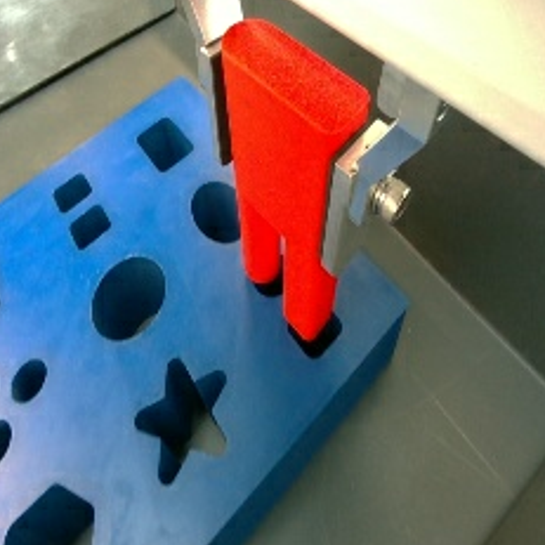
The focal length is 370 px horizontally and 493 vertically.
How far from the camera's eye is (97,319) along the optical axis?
0.208 m

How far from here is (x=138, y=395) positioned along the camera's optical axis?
0.180 meters

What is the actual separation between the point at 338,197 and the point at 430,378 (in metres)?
0.148

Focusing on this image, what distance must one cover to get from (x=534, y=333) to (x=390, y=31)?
19.8 cm

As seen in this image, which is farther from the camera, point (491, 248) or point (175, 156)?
point (175, 156)

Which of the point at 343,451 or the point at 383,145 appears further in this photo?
the point at 343,451

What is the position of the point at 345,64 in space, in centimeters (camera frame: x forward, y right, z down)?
(27.0, 5.4, -11.5)

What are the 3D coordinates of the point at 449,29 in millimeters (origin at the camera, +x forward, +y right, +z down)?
(66, 32, -33)

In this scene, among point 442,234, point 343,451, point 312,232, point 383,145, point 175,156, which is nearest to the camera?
point 383,145

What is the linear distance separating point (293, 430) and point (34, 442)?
124mm

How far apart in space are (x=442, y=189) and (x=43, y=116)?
1.272 feet

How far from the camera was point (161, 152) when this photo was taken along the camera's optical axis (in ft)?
0.958

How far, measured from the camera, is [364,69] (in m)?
0.258

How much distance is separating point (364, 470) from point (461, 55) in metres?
0.177

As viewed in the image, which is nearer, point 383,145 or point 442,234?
point 383,145

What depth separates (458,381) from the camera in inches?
8.63

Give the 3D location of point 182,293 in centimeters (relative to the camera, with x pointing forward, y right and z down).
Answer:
(20.4, -5.0, 0.9)

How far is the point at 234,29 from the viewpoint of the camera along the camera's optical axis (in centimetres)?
12.0

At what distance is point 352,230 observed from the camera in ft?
0.401

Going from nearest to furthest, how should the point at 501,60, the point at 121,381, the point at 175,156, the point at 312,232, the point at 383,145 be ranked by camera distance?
1. the point at 501,60
2. the point at 383,145
3. the point at 312,232
4. the point at 121,381
5. the point at 175,156

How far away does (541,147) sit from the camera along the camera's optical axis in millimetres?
63

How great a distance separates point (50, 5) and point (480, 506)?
0.520 m

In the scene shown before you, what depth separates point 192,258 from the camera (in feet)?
0.703
